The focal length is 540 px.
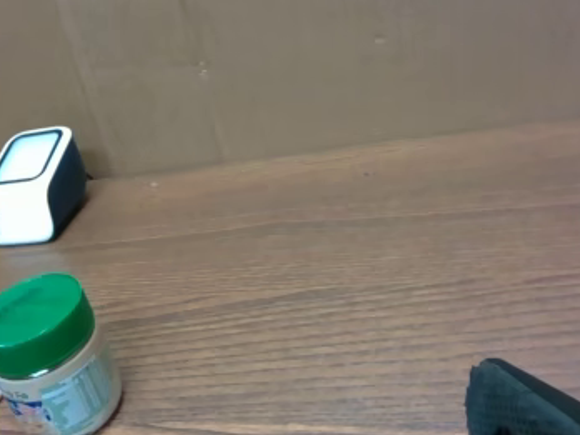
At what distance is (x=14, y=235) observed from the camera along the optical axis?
542 millimetres

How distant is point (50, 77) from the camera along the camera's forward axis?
615 millimetres

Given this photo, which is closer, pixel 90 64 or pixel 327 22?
pixel 327 22

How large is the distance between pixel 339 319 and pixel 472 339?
0.083 metres

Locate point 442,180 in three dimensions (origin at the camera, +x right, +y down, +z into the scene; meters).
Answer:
(0.139, -0.035, 0.526)

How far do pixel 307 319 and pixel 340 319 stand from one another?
0.075 ft

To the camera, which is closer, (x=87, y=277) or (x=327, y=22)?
(x=87, y=277)

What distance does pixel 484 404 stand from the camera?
9.8 centimetres

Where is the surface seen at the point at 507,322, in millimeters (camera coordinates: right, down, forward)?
(132, 64, 359)

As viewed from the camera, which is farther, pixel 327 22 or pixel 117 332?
pixel 327 22

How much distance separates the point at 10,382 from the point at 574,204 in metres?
0.427

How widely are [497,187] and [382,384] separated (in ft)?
0.807

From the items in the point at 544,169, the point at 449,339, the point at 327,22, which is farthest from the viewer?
the point at 327,22

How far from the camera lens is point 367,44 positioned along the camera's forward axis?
57.3 cm

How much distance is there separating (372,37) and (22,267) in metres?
0.428

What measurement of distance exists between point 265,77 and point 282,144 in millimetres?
82

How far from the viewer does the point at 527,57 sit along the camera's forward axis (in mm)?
572

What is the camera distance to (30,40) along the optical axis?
1.945ft

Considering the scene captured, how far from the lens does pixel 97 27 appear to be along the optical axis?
1.902 ft

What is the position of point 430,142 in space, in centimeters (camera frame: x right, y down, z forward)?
(14.8, -8.1, 60.3)

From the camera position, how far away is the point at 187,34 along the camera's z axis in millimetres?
578

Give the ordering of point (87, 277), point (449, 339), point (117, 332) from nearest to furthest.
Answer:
point (449, 339) → point (117, 332) → point (87, 277)

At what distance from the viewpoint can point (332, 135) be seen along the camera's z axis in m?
0.629
